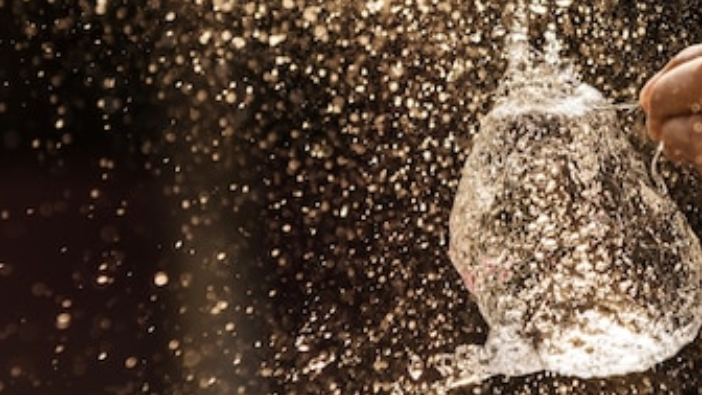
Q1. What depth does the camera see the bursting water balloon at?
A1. 60.7cm.

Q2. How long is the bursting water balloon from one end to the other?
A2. 10.0cm.

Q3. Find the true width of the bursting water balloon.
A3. 6.6cm.

